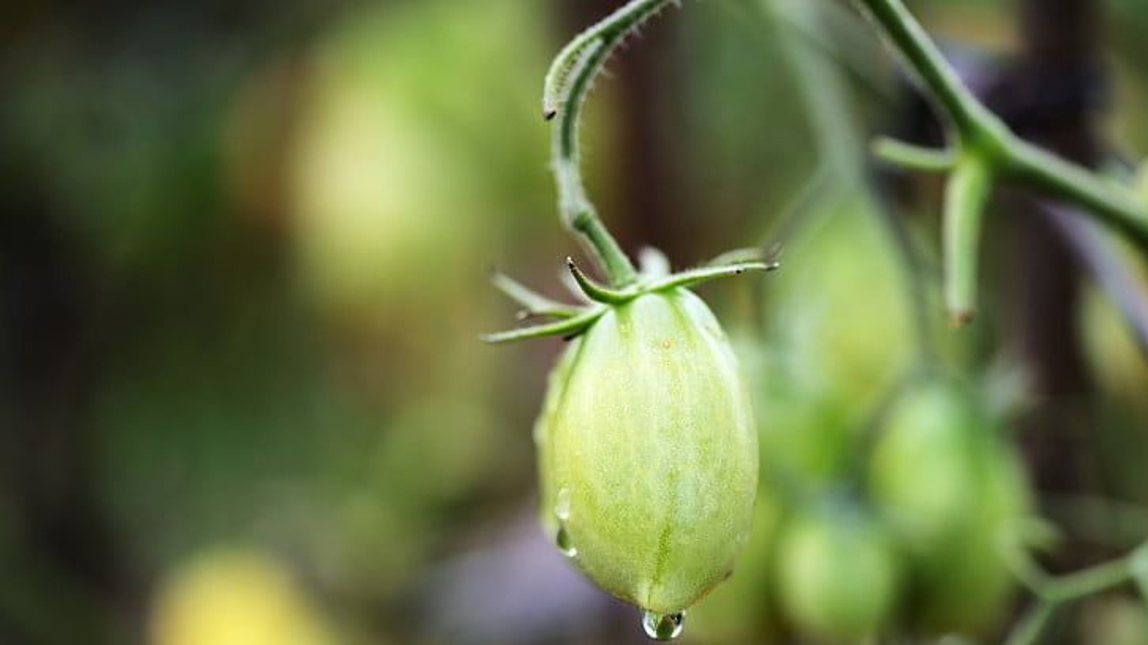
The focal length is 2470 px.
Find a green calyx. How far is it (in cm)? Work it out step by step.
Location: (606, 294)
Opposite edges: (483, 335), (770, 256)
Size in pixels = √((770 - 483)² + (335 - 256)²) = 298 px
Physical size ≈ 4.1 cm
Depth = focal length · physical size / size in pixels = 2470 · 4.1 / 298 = 34.0 cm
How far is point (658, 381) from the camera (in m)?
0.332
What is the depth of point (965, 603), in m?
0.460
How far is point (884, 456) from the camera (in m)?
0.469
